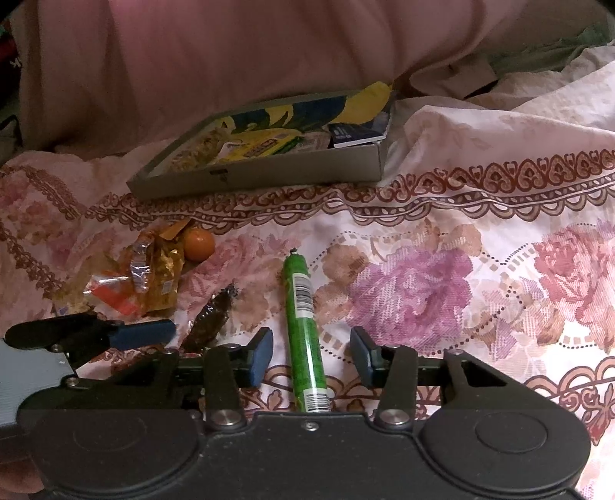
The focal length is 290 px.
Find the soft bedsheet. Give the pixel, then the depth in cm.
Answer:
[441, 239], 18.8 cm

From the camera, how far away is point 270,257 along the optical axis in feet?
0.765

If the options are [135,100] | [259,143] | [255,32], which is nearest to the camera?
[259,143]

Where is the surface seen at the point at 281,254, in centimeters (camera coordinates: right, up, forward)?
(-2.4, 0.9, 23.0)

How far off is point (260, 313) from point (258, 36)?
0.553 metres

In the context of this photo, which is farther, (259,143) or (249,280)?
(259,143)

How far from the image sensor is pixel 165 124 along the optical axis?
624 millimetres

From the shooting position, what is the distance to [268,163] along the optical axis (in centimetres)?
26.4

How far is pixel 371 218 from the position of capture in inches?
8.91

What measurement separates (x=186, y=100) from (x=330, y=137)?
47.8 centimetres

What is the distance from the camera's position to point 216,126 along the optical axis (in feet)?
1.646

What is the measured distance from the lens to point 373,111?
0.367 m

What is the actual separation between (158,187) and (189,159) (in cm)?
5.8

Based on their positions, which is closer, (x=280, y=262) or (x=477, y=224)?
(x=477, y=224)

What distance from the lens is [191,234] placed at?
0.254m

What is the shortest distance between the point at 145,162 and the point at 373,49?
1.478 feet

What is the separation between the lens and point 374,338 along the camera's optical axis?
15.9 cm

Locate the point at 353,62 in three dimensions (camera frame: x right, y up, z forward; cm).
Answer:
(7.1, 34.1, 39.2)
